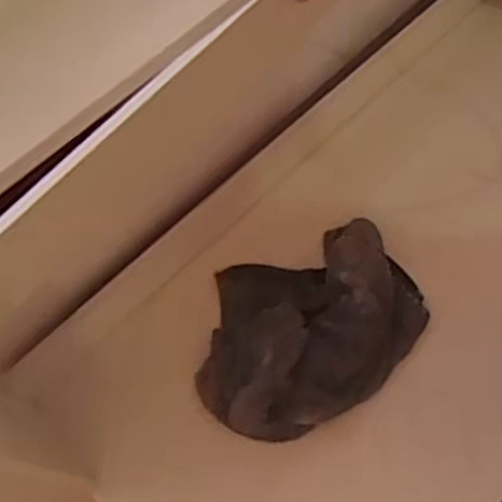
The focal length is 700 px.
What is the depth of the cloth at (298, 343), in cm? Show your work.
Opposite edges: (198, 396), (412, 279)
Physical size ≈ 24.1 cm
Size in pixels = √((412 − 198)² + (396 − 279)²) = 244 px
Depth = focal length × physical size / size in pixels = 700 × 24.1 / 244 = 69.1 cm
